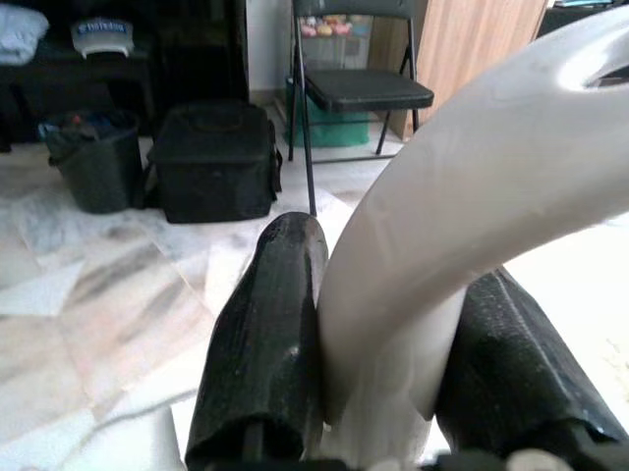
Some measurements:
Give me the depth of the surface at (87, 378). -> 0.849 m
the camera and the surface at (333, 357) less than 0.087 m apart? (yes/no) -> yes
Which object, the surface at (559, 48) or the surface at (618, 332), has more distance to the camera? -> the surface at (618, 332)
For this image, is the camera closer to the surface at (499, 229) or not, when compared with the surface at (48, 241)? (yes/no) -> yes
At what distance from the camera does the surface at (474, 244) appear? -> 0.070 m
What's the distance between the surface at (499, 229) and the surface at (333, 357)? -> 0.036 m
